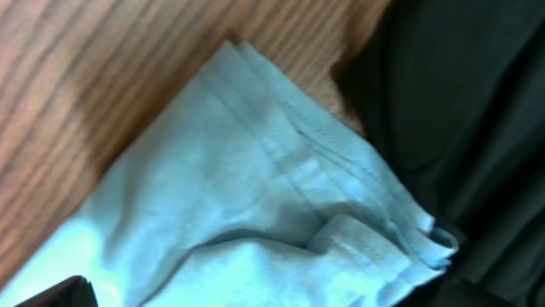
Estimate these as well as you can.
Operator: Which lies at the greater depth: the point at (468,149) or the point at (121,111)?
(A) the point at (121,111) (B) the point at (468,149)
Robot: B
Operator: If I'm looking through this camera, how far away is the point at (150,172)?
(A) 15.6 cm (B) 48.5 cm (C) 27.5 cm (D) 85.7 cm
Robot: A
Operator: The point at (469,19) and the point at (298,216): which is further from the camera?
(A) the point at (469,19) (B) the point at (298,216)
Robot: B
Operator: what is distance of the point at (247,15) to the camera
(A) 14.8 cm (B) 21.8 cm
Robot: A
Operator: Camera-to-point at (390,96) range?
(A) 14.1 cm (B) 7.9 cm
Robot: A
